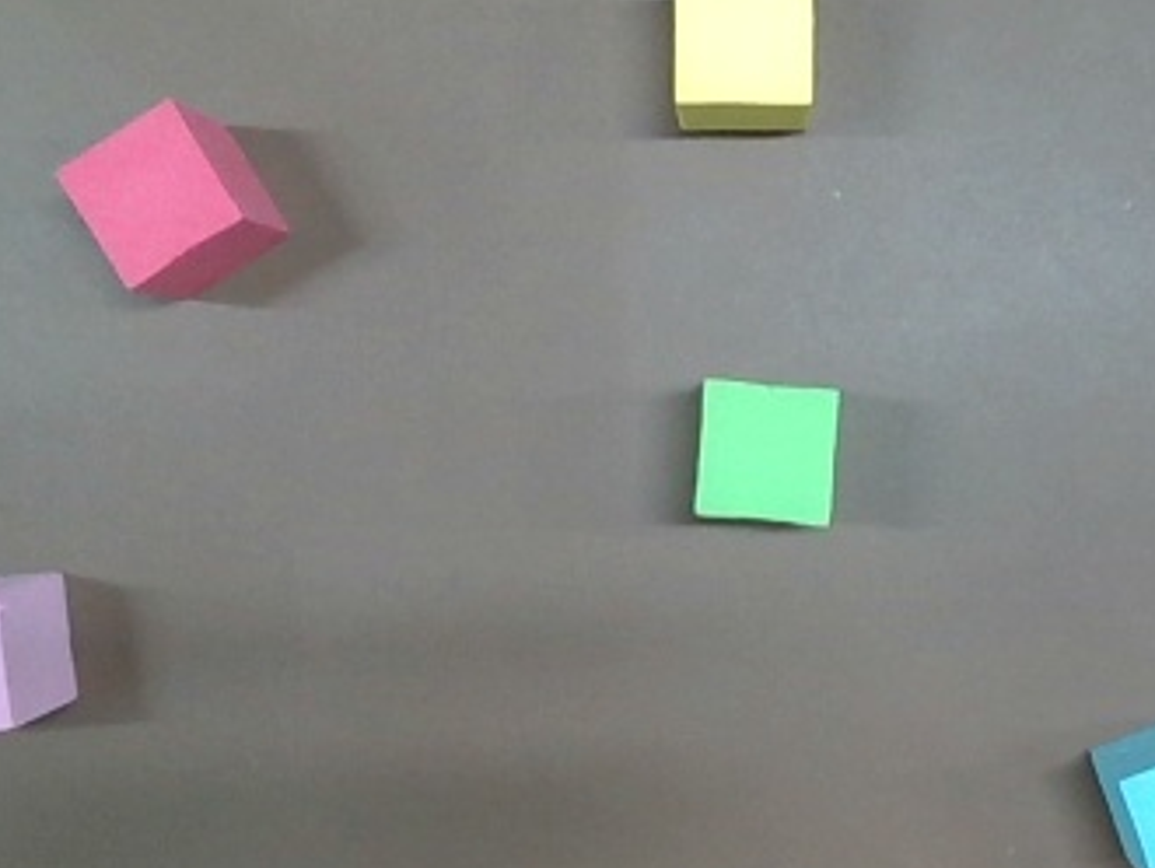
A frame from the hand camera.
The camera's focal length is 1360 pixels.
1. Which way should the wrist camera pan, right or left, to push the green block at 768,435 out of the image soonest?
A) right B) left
B)
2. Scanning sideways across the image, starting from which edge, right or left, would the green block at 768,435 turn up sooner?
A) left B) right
B)
